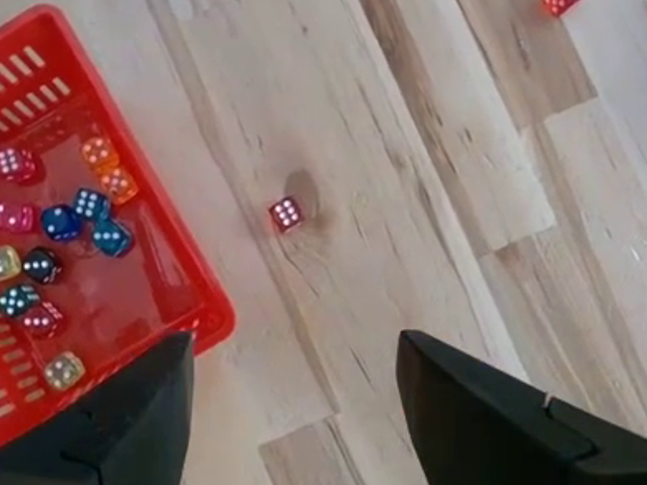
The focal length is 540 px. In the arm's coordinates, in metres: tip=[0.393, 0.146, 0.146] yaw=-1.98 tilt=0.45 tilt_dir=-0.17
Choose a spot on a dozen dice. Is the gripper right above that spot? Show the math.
Dozen dice: at (40, 268)
Going straight down, the gripper lands at: (309, 320)
Error right in the image ≈ -0.125 m
Error up in the image ≈ 0.023 m
Image right, in the arm's axes = (cos(yaw), sin(yaw)) = (cos(-1.98), sin(-1.98)) = (-0.398, -0.917)
Image up, in the arm's axes = (-sin(yaw), cos(yaw)) = (0.917, -0.398)
Move = error right * image right + error up * image up = -0.125 * (-0.398, -0.917) + 0.023 * (0.917, -0.398) = (0.071, 0.105) m
Target = tip + move = (0.393, 0.146) + (0.071, 0.105) = (0.464, 0.251) m
Length of the move = sqrt(0.071^2 + 0.105^2) = 0.127 m
Lined up (within 0.02 m)? 0.127 >= 0.02, so no
